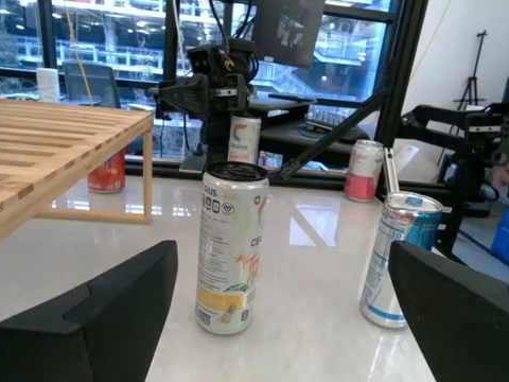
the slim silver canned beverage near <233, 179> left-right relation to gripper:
left
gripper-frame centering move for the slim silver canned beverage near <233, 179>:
left: 24 mm / down: 27 mm
